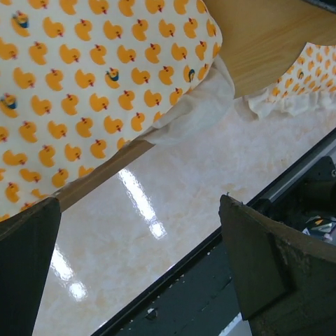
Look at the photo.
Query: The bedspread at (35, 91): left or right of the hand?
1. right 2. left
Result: 2
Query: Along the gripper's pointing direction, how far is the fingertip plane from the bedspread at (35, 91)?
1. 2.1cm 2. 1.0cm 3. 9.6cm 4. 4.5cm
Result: 3
